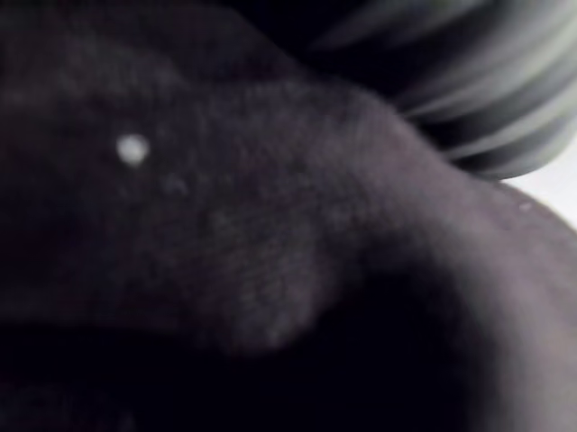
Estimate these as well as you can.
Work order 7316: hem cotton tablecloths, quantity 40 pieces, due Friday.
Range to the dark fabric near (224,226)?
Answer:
Approximately 5.1cm
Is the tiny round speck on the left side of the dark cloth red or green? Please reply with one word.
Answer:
White
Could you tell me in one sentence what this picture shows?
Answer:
It is a blurry, dim close-up of what looks like dark fabric with deep shadowy folds, a small pale speck on it, and a grey-and-black ribbed or streaked shape at the upper right.
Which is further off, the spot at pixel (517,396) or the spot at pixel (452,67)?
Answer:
The spot at pixel (452,67)
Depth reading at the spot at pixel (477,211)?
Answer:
Approximately 6.0cm
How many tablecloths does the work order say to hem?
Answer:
40 pieces
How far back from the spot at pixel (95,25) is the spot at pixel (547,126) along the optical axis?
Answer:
Approximately 3.8cm
